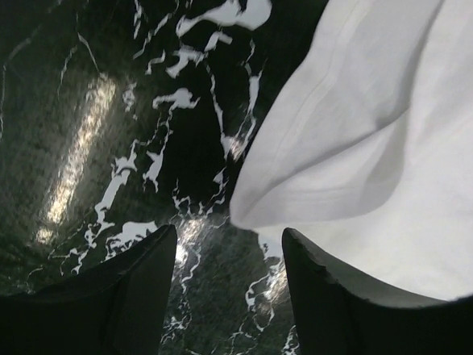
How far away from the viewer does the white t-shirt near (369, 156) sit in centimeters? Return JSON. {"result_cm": 20}
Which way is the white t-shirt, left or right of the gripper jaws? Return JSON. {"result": "right"}
